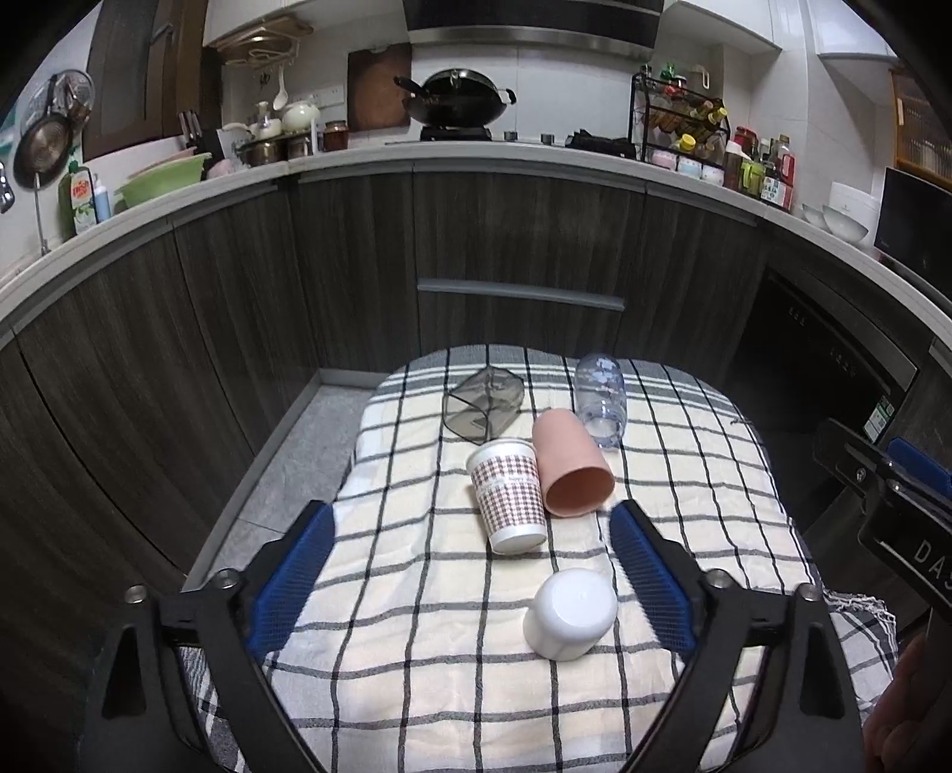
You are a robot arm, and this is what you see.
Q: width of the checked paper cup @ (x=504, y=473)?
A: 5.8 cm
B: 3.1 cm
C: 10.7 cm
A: A: 5.8 cm
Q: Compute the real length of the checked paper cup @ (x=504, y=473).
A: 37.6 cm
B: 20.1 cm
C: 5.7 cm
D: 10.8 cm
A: D: 10.8 cm
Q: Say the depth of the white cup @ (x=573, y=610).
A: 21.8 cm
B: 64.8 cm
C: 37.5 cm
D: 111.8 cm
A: A: 21.8 cm
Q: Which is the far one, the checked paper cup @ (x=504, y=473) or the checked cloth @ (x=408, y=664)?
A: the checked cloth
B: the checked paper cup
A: B: the checked paper cup
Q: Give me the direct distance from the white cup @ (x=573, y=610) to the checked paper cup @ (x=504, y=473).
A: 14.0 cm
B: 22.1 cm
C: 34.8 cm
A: A: 14.0 cm
